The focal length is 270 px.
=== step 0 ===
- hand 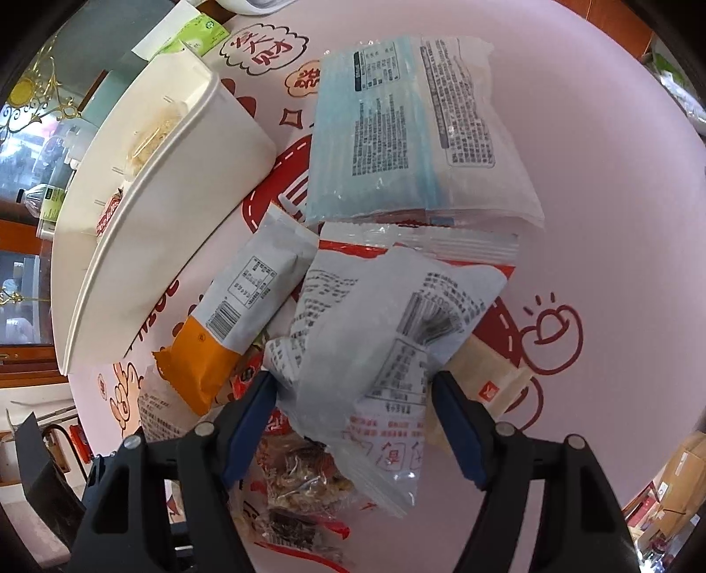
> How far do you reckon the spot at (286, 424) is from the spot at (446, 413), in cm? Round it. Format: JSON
{"estimate_cm": 8}
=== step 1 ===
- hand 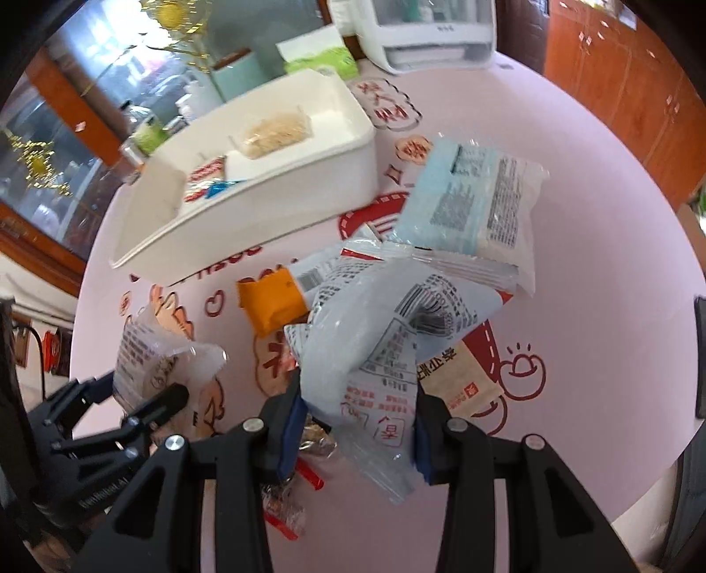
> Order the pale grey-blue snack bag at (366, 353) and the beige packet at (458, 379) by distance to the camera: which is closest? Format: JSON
{"estimate": "pale grey-blue snack bag"}
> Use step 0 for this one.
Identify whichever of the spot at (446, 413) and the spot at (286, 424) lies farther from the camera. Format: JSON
{"estimate": "spot at (286, 424)"}
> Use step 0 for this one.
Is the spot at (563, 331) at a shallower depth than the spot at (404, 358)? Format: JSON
{"estimate": false}
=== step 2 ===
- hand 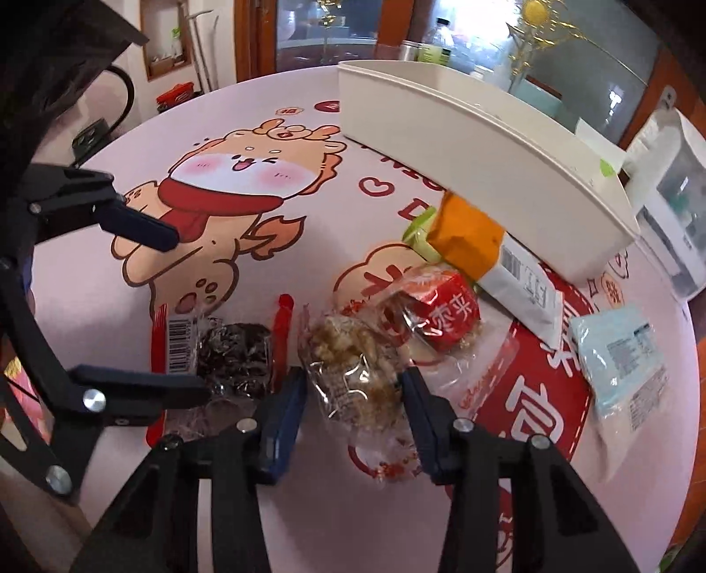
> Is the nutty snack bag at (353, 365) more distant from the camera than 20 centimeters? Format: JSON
{"estimate": false}
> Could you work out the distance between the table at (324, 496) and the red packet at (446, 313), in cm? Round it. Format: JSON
{"estimate_cm": 10}
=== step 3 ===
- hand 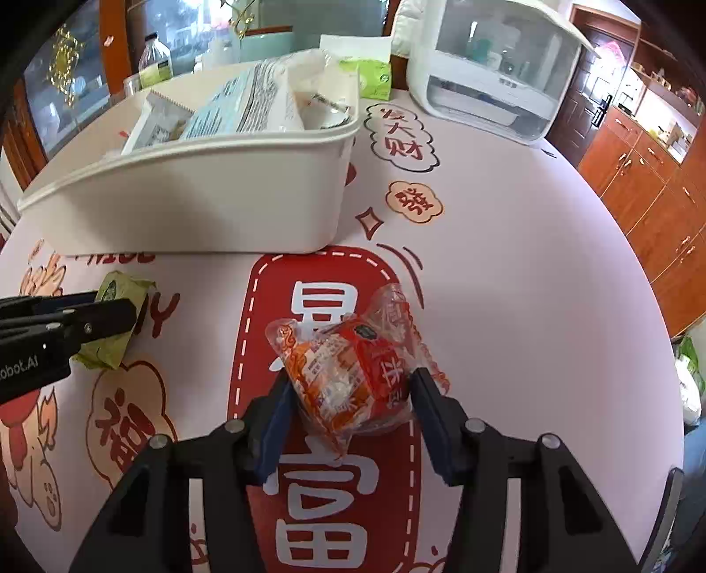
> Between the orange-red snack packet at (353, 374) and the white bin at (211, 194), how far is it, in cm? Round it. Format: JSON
{"estimate_cm": 11}
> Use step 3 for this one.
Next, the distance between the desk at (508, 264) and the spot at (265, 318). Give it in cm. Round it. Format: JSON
{"estimate_cm": 18}
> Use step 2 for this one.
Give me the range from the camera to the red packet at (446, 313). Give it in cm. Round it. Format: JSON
{"estimate_cm": 12}
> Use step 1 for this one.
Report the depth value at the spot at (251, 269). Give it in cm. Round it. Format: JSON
{"estimate_cm": 27}
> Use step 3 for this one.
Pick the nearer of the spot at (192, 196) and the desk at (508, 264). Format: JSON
{"estimate": "spot at (192, 196)"}
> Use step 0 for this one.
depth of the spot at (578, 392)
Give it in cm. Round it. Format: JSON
{"estimate_cm": 11}
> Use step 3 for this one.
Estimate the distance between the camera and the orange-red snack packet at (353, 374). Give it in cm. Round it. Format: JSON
{"estimate_cm": 10}
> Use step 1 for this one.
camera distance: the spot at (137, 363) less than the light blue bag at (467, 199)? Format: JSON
{"estimate": true}
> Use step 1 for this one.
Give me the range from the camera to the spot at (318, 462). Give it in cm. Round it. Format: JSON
{"estimate_cm": 19}
